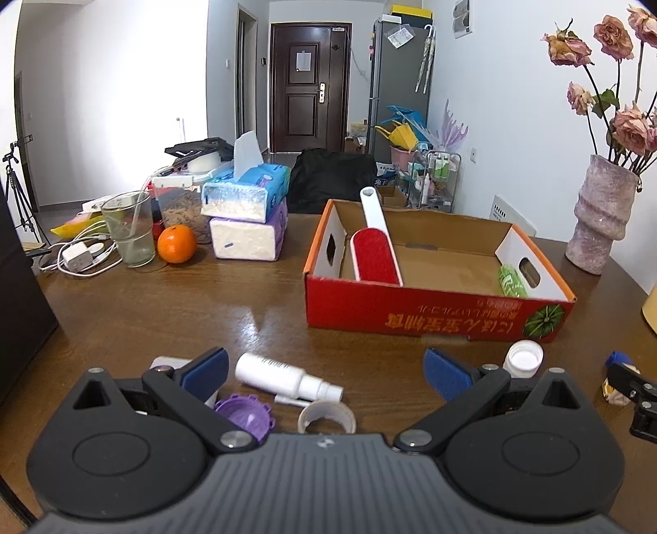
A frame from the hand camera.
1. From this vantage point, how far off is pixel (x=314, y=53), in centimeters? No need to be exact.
About 360 cm.
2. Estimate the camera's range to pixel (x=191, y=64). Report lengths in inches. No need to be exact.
About 77 in.
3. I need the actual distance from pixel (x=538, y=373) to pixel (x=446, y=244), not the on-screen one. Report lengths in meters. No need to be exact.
About 0.28 m.
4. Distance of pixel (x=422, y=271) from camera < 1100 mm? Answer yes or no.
Yes.
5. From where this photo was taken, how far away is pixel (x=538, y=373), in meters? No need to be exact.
About 0.28 m.
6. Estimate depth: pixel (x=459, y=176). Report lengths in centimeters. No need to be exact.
About 187 cm.
